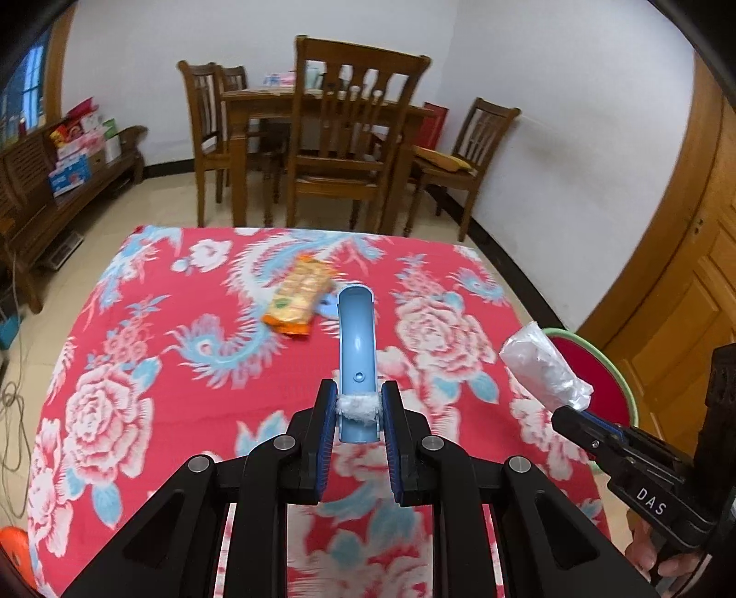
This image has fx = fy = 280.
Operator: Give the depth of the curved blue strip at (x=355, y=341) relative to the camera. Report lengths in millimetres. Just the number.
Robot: 137
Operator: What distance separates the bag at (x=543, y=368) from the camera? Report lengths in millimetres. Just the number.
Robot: 143
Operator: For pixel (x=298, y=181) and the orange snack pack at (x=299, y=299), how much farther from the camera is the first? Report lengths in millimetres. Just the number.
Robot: 662
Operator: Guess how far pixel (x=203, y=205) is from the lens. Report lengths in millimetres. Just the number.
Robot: 1254
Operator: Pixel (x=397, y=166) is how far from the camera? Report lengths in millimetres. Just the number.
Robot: 1124
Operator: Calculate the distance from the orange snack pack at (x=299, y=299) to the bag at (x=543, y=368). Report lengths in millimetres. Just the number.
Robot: 215
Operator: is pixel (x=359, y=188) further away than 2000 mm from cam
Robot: no
